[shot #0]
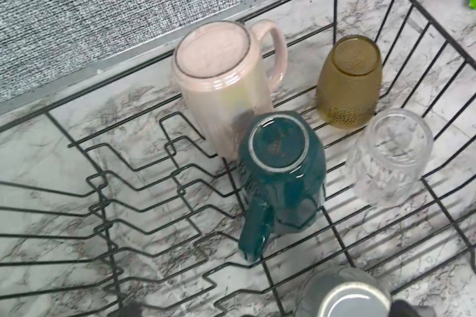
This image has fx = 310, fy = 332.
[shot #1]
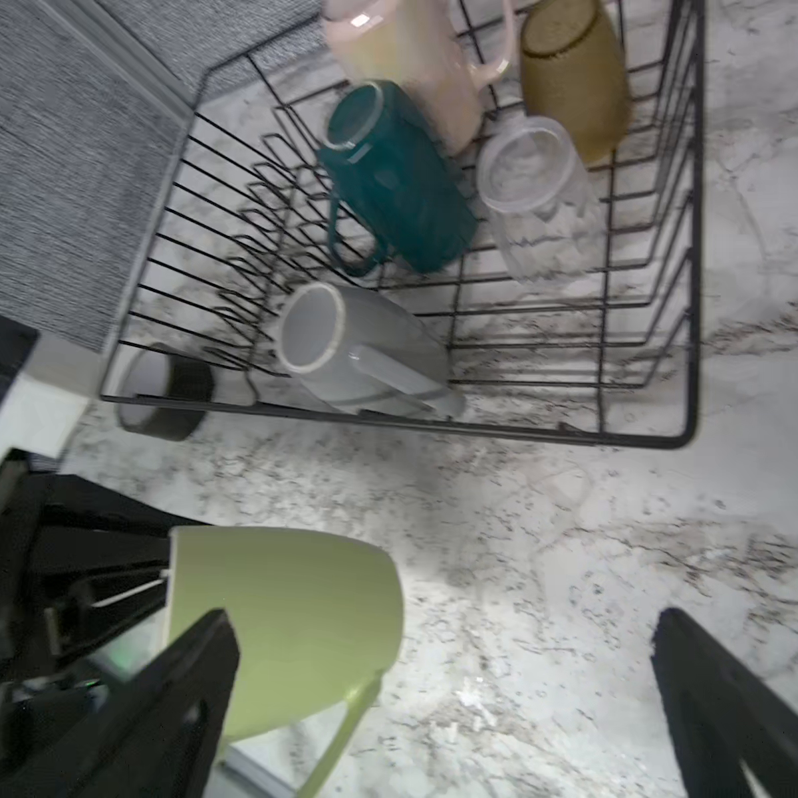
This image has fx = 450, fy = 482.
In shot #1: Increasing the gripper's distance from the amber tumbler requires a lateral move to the left.
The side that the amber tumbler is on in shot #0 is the right.
